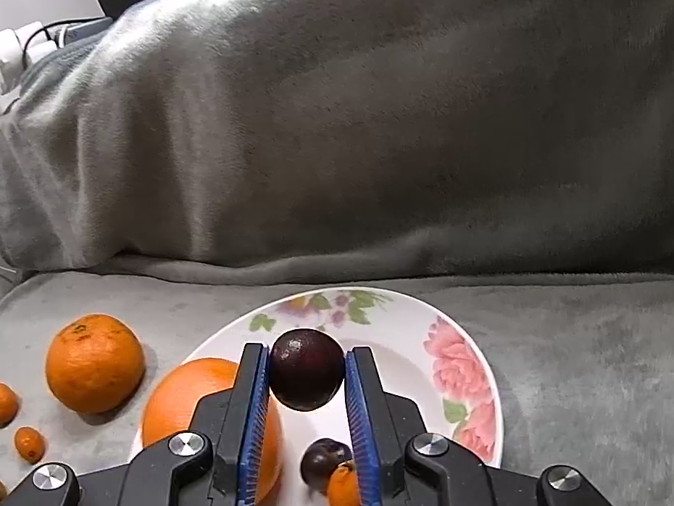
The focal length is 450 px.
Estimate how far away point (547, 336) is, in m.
0.200
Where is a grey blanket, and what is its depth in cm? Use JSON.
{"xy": [662, 405], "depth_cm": 14.1}
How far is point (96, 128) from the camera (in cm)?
30.0
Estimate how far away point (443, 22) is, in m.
0.173
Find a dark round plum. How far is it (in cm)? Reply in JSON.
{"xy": [306, 369], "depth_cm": 12.0}
